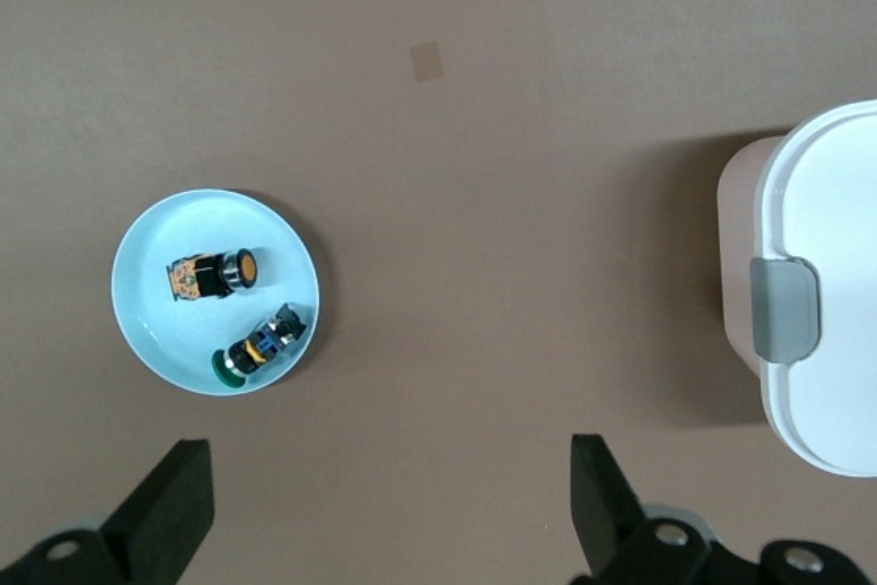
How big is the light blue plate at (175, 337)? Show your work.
True size: about 18.6 cm
Edges: (112, 292), (318, 292)
Size in pixels = 318 - 112 = 206 px
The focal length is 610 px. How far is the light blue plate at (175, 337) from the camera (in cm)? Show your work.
Depth = focal length * true size / size in pixels = 610 * 18.6 / 206 = 55.1 cm
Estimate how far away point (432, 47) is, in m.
0.507
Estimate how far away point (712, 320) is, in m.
0.524
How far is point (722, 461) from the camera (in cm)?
54.0
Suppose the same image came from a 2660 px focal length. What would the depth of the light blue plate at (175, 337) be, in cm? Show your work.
Depth = focal length * true size / size in pixels = 2660 * 18.6 / 206 = 240.2 cm
